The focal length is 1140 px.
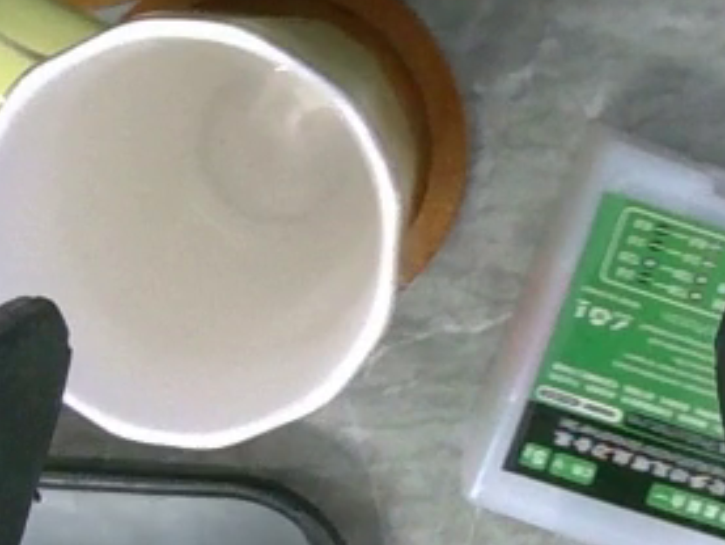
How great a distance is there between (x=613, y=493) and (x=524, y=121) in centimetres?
10.6

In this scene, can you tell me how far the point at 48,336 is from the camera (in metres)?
0.15

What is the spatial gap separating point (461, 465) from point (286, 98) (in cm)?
12.4

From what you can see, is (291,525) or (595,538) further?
(291,525)

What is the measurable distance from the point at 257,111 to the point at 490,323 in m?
0.09

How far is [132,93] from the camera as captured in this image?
242 mm

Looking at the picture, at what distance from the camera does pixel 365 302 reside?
22.4 centimetres

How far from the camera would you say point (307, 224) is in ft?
1.09

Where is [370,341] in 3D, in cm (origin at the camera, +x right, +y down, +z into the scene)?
(0.2, 1.3, 21.5)

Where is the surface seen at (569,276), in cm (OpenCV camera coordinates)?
(5.3, 0.1, 29.0)

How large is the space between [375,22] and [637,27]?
0.07m

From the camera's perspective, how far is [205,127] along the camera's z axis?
32.7 cm

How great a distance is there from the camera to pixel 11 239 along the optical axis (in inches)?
8.73

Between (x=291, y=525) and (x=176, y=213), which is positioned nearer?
(x=176, y=213)

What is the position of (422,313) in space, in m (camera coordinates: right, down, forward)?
(0.018, 0.012, 0.341)

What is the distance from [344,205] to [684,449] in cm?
11.5

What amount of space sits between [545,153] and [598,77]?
0.086 ft

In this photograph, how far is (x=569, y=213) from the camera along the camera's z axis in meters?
0.29

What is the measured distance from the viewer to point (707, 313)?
289 mm

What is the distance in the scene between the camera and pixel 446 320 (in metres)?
0.34
